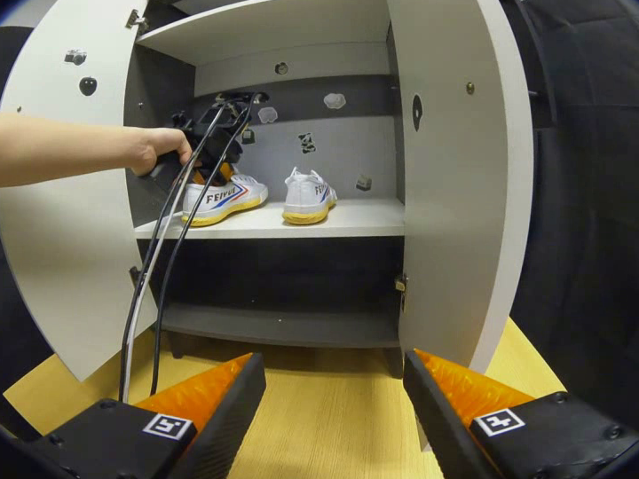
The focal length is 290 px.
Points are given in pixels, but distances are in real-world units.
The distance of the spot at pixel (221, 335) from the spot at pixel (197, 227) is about 211 millimetres.
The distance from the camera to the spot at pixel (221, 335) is 441 millimetres.
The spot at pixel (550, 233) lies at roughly 698 millimetres from the camera.
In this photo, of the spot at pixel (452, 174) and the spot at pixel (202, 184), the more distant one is the spot at pixel (202, 184).
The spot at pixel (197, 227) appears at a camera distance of 416 millimetres.
